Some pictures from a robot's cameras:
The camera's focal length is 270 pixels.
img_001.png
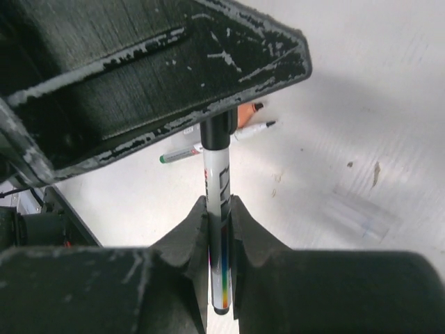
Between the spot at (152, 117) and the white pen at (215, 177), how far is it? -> Just about 3.9 cm.
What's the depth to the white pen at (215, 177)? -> Looks like 10.5 cm.
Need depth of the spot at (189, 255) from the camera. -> It's 7.0 cm away.
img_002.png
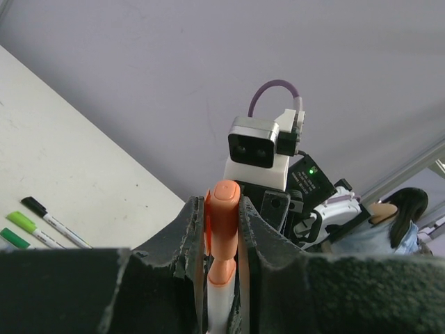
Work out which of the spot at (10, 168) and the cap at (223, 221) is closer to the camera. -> The cap at (223, 221) is the nearer one.
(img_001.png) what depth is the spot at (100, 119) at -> About 7.4 cm from the camera.
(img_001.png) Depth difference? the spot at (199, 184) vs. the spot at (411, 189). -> Approximately 10.6 cm.
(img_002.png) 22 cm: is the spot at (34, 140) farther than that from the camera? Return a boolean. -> true
